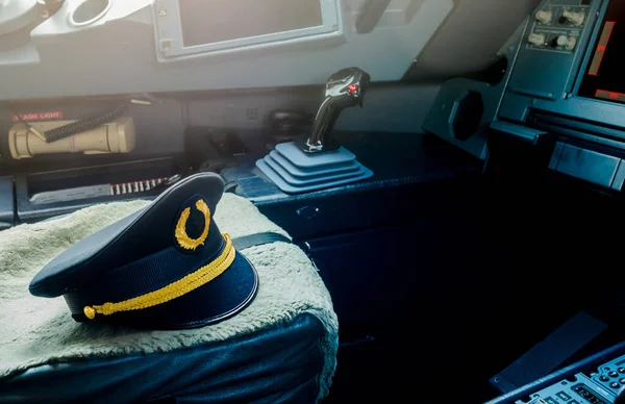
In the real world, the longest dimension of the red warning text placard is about 96 mm.
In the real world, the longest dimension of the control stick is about 186 mm.
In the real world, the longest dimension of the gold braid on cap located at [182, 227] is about 58 mm.
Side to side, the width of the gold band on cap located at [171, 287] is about 18 mm.
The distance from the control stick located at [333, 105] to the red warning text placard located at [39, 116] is 570 mm.
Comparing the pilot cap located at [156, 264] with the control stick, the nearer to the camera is the pilot cap.
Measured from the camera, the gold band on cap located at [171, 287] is 769 mm away.
